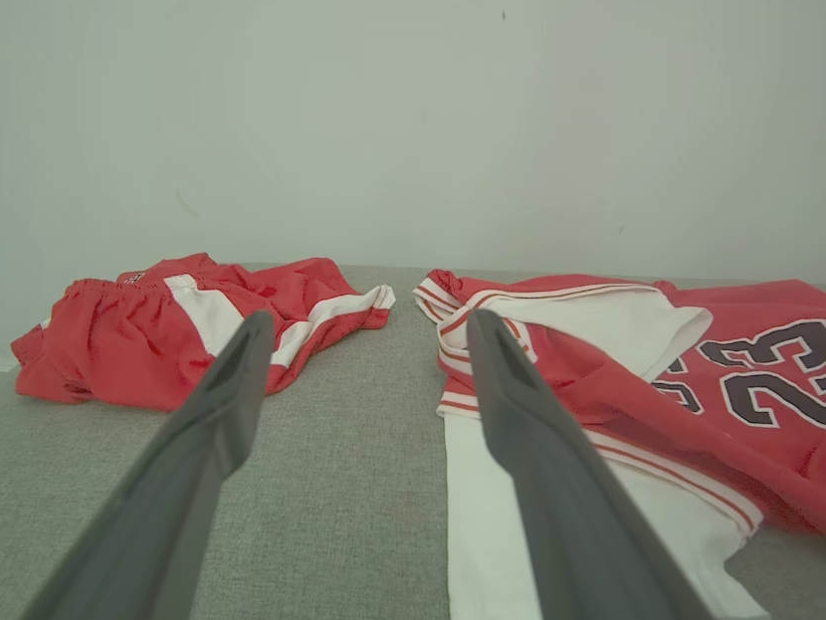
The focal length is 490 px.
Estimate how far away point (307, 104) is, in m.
0.569
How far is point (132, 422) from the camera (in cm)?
28.5
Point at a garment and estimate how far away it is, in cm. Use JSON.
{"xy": [122, 347], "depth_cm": 30.1}
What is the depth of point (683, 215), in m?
0.592
